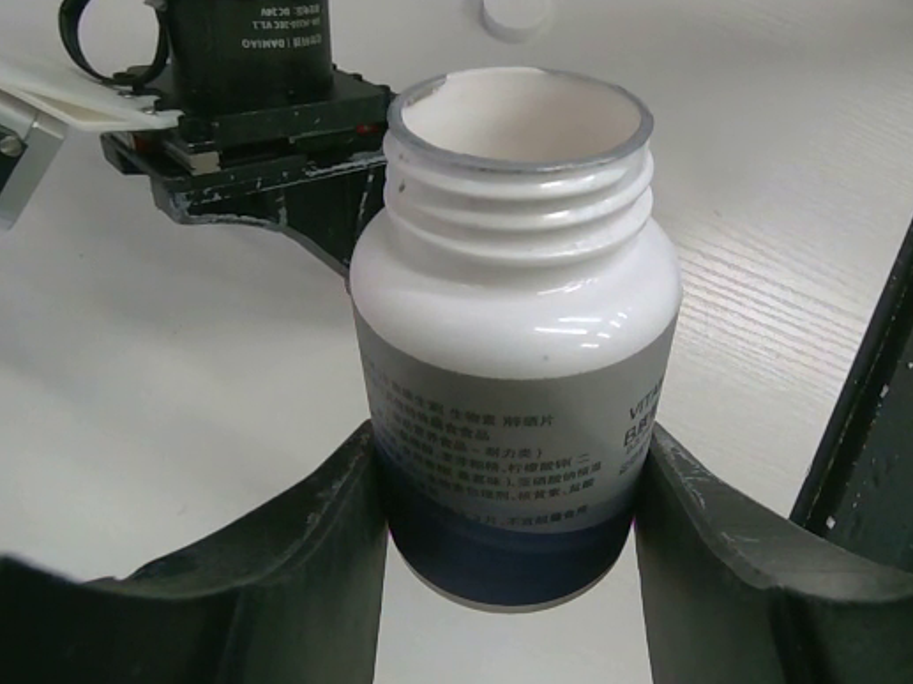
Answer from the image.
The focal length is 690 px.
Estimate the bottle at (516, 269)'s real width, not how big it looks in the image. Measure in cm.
4.8 cm
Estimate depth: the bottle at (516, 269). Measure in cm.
9.0 cm
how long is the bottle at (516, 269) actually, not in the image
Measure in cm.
9.3 cm
